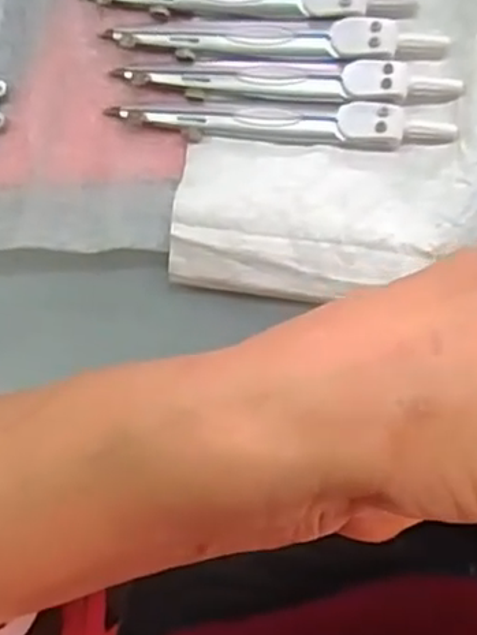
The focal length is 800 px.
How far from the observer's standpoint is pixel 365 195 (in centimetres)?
29.6

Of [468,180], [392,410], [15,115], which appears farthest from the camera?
[15,115]

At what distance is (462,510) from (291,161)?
0.597 ft

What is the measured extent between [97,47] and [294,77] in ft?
0.27

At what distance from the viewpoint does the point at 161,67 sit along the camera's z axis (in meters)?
0.32

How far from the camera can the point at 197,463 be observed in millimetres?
147

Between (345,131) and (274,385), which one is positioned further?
(345,131)

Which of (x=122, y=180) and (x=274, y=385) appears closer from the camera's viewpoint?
(x=274, y=385)

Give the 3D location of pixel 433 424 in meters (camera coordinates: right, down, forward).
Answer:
(0.034, 0.019, 0.143)

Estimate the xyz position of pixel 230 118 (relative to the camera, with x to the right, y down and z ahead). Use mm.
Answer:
(-3, -76, 309)

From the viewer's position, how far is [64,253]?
30.5cm

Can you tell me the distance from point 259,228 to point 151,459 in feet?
0.52

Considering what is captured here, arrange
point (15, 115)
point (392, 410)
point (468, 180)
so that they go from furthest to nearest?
point (15, 115) → point (468, 180) → point (392, 410)

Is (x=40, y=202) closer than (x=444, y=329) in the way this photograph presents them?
No

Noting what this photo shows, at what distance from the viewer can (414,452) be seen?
144 millimetres

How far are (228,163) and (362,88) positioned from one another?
56 mm

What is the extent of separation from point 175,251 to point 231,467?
16.2 centimetres

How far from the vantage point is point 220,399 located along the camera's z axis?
14.8 centimetres

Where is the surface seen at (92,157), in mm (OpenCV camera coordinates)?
(-57, -63, 316)

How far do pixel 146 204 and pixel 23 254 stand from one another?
0.05 meters

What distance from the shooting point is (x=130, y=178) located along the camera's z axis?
1.023 ft

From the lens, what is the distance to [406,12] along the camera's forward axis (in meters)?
0.30

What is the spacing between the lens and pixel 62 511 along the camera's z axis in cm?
15.3
